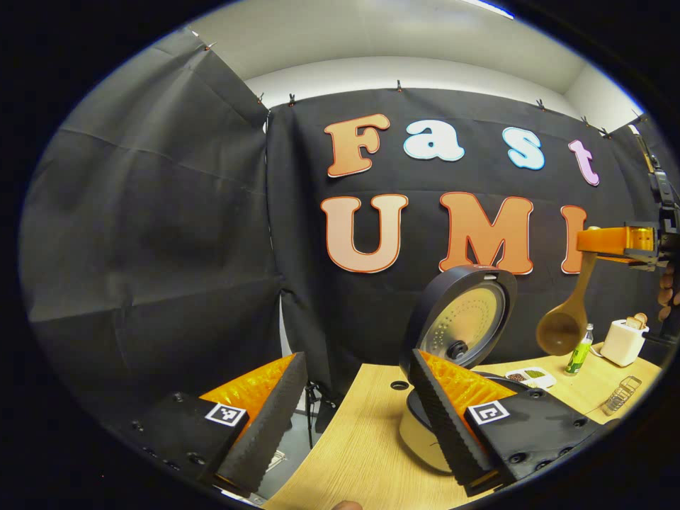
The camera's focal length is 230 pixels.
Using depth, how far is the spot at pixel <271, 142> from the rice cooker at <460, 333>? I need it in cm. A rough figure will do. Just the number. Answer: 111
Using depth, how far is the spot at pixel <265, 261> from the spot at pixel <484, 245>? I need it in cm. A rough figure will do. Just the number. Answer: 82
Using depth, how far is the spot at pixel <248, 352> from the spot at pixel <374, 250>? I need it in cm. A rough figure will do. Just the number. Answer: 61
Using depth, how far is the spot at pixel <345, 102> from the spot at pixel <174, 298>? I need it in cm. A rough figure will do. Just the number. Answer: 109
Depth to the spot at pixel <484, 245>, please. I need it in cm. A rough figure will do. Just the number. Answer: 66
